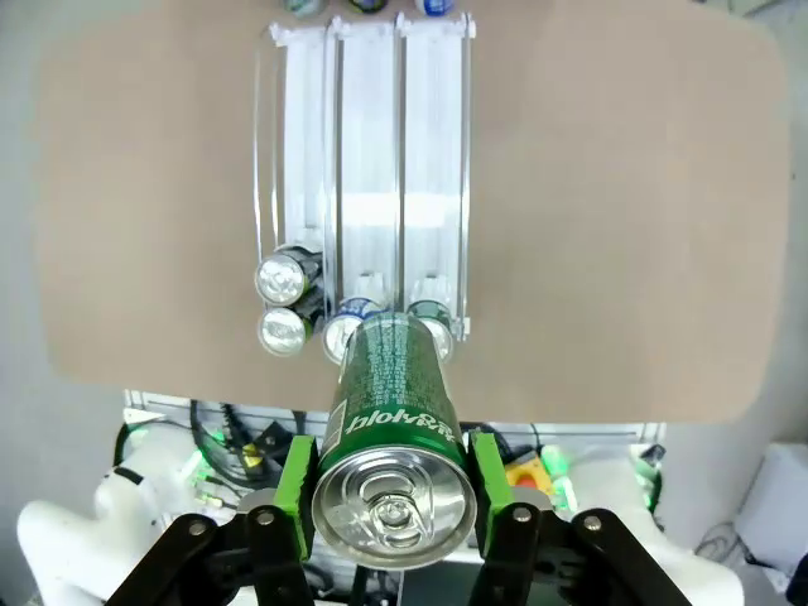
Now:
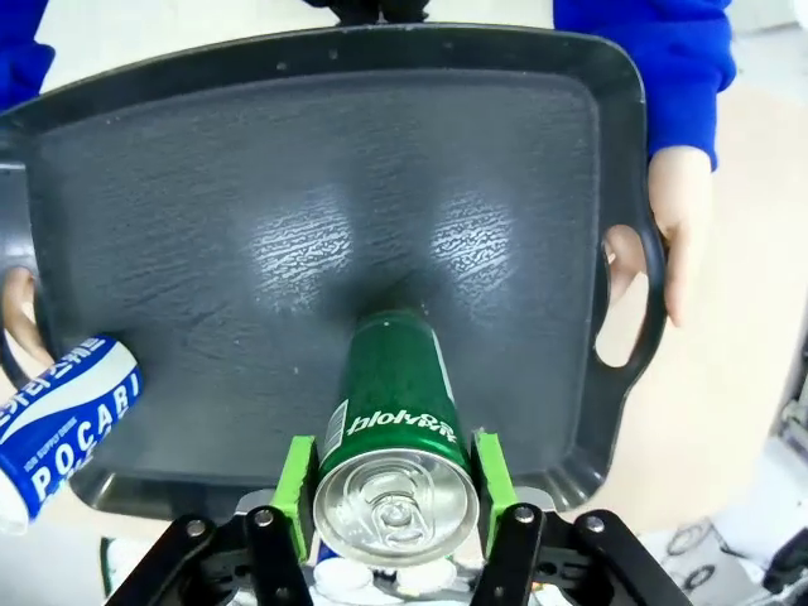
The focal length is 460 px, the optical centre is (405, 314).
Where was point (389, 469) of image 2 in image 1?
moved
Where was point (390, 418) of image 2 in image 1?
moved
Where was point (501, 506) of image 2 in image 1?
on the gripper
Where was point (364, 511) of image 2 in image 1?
moved
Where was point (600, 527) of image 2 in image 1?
on the gripper
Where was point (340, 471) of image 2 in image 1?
moved
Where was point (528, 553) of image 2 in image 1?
on the gripper
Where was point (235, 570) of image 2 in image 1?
on the gripper
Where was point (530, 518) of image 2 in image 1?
on the gripper
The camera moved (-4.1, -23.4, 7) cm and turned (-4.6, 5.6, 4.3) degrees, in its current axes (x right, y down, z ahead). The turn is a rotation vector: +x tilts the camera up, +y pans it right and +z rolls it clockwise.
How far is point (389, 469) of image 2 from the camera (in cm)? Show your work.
In image 1: it moved, so can't triangulate
Estimated depth ≈ 11.6 cm
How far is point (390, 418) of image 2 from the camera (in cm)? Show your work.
In image 1: it moved, so can't triangulate
Estimated depth ≈ 13.0 cm
